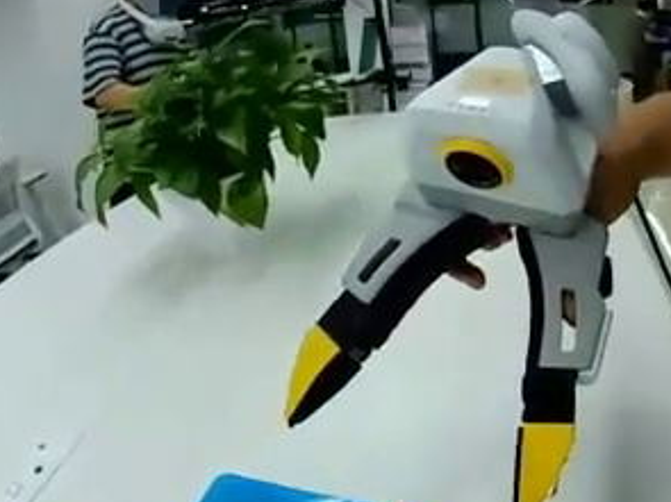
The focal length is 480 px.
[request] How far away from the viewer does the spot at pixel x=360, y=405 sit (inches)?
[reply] 15.6 in
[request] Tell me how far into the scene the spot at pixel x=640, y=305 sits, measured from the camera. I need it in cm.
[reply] 44.9 cm
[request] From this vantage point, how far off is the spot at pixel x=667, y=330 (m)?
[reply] 0.401 m
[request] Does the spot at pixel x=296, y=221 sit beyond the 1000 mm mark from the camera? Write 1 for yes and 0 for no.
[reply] 0
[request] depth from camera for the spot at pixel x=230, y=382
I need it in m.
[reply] 0.456 m
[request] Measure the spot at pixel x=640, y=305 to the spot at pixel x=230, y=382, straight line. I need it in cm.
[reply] 44.3 cm
